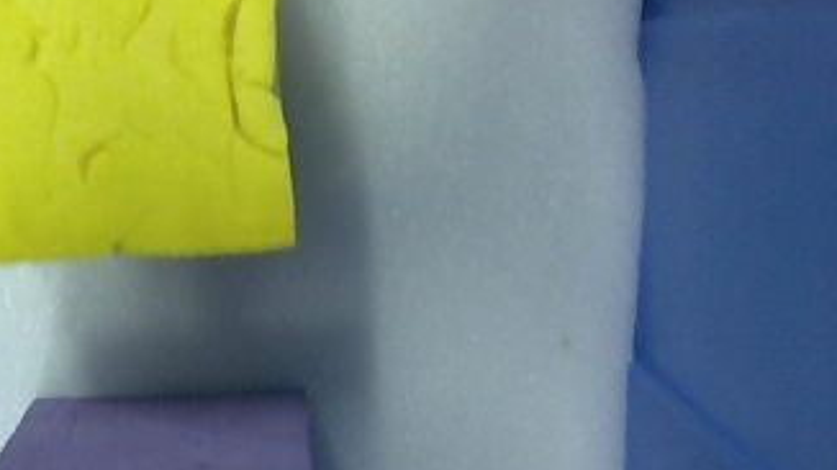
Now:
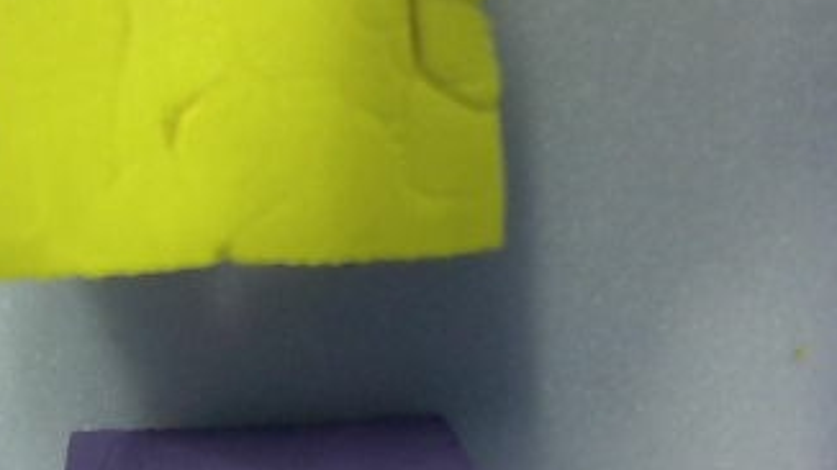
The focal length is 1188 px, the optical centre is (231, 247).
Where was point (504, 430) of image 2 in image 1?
[354, 398]
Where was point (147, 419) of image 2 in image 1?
[89, 390]
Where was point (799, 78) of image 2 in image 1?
[554, 140]
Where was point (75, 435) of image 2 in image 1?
[35, 400]
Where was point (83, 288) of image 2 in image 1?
[42, 292]
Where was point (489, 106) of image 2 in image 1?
[282, 154]
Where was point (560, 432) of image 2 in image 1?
[395, 400]
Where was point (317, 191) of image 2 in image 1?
[175, 206]
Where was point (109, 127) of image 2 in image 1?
[44, 166]
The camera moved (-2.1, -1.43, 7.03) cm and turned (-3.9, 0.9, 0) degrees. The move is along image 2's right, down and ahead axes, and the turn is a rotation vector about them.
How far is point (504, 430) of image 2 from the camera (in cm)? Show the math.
In image 1: (354, 398)
Lens distortion: small
Corrected for the turn = (354, 398) rotated by (3.9, -0.9, 0) degrees = (334, 316)
Disparity in x = 334 - 504 = -170 px
Pixels from centre = 334 - 231 = 103 px
Depth = (focal length * move right - pixels from centre * move ahead) / disparity = (1188 * (-2.1) - 103 * 7.03) / (-170) = (-2494.8 - 724.09) / (-170) = -3218.89 / (-170) = 18.9 cm
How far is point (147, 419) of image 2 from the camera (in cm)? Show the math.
In image 1: (89, 390)
Lens distortion: small
Corrected for the turn = (89, 390) rotated by (3.9, -0.9, 0) degrees = (71, 309)
Disparity in y = 309 - 419 = -110 px
Pixels from centre = 309 - 247 = 62 px
Depth = (focal length * move down - pixels from centre * move ahead) / disparity = (1188 * (-1.43) - 62 * 7.03) / (-110) = (-1698.84 - 435.86) / (-110) = -2134.7 / (-110) = 19.4 cm
